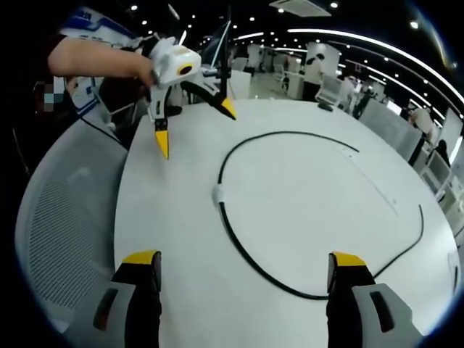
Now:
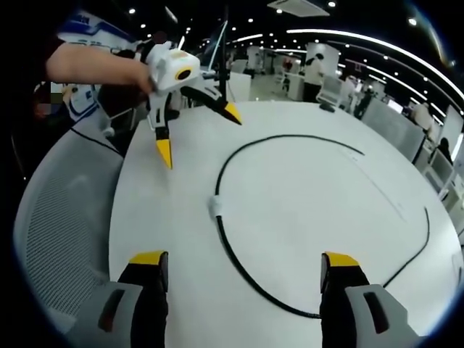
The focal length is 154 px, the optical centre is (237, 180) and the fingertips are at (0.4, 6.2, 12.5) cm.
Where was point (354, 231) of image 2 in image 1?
[350, 225]
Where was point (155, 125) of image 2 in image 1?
[155, 116]
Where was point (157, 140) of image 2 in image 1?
[156, 131]
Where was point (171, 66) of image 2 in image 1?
[174, 61]
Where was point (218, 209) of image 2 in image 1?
[221, 196]
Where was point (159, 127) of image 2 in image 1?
[158, 118]
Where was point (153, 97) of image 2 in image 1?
[154, 90]
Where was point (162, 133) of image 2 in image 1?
[161, 125]
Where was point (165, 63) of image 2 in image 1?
[168, 58]
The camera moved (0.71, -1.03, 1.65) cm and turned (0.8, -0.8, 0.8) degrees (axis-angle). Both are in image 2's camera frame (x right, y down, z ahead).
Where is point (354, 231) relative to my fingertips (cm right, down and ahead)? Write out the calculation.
Same point in image 1: (350, 225)
Lens distortion: too large to triangulate
Depth ~ 20.1 cm
Right of the camera ~ 20.6 cm
Down from the camera ~ 9.0 cm
Offset = (right, down, depth) - fingertips = (20.6, 9.0, 20.1) - (0.4, 6.2, 12.5) = (20.2, 2.8, 7.6) cm
Is that point where the fingertips would close? no
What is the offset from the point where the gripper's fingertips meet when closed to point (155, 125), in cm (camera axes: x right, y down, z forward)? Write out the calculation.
Same point in image 1: (155, 116)
Lens distortion: too large to triangulate
Depth ~ 21.6 cm
Right of the camera ~ -13.6 cm
Down from the camera ~ -9.1 cm
Offset = (right, down, depth) - fingertips = (-13.6, -9.1, 21.6) - (0.4, 6.2, 12.5) = (-14.0, -15.3, 9.1) cm
Is that point where the fingertips would close? no
